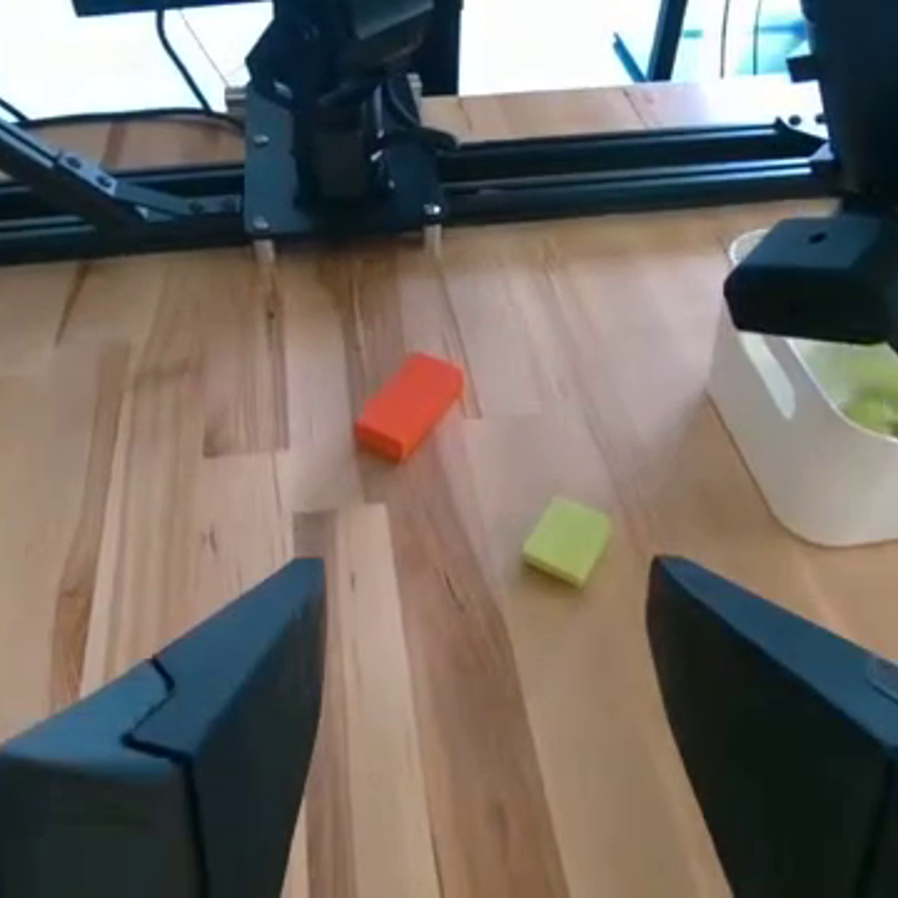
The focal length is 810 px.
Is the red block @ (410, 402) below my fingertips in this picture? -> Nope.
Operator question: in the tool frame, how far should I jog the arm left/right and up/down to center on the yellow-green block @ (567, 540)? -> 5.3 centimeters to the right; 10.5 centimeters down.
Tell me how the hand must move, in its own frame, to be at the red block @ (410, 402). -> 1.6 centimeters to the left; 6.7 centimeters down; 30.1 centimeters forward.
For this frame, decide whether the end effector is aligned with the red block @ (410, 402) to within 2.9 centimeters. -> nope
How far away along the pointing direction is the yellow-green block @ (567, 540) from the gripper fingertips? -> 22.3 centimeters.
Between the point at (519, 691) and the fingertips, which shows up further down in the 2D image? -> The point at (519, 691).
